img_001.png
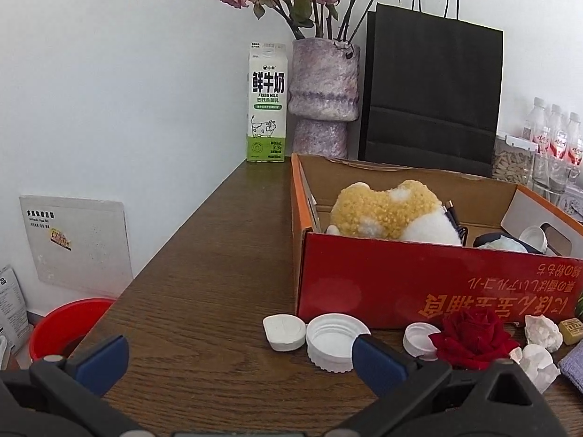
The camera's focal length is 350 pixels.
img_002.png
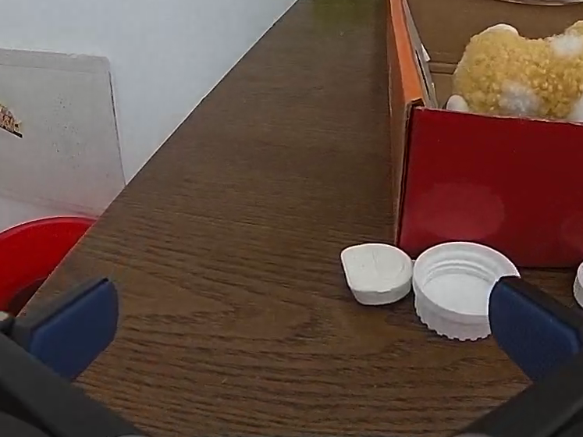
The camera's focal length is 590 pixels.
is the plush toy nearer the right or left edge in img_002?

right

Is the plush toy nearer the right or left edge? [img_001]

right

